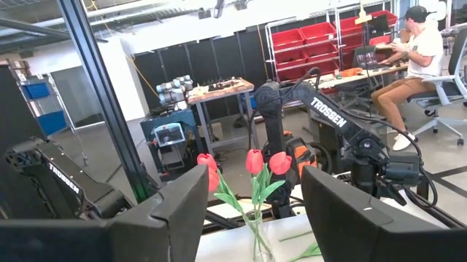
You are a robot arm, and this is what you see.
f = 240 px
**Question:** Hey, can you tell me whether the gripper is to the left of the leaf at column 268, row 190? Write 1 for yes and 0 for no.
**Answer:** 1

**Question:** Straight-line from the fingertips, is the pink tulip at column 253, row 164 at most 6.3 inches away? Write 1 for yes and 0 for no.
**Answer:** 0

